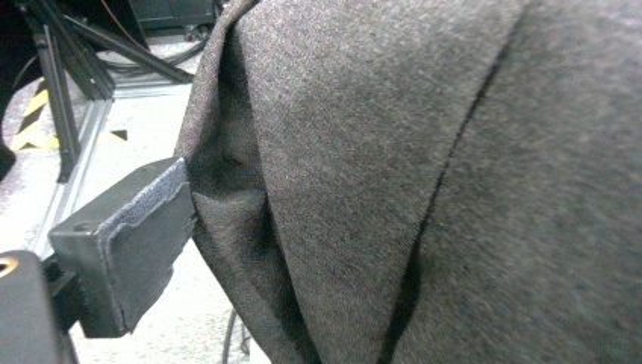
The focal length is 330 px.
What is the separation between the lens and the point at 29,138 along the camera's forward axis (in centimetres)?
104.9

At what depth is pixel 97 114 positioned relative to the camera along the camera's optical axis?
1121 mm

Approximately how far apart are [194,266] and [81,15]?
874mm

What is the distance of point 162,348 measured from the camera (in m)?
0.716

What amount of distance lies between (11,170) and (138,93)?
0.446 m

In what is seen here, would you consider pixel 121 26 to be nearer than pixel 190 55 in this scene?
Yes

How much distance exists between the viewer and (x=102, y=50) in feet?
3.757

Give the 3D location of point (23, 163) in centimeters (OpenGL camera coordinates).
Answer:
(-91.3, 5.9, -100.0)

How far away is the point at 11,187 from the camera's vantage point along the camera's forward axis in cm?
95.5

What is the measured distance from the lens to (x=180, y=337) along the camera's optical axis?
727mm

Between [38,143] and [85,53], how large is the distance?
32.3 centimetres

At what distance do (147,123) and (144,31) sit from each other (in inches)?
17.94

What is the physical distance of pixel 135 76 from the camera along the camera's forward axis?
48.99 inches

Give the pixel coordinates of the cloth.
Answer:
(423, 182)

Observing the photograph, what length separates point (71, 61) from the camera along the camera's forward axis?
102.8 centimetres

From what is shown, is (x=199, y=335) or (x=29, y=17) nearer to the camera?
(x=199, y=335)

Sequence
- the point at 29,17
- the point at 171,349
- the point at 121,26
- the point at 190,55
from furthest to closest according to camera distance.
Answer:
the point at 190,55
the point at 121,26
the point at 29,17
the point at 171,349

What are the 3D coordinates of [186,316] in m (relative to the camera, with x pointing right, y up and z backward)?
(-0.307, -0.307, -0.750)
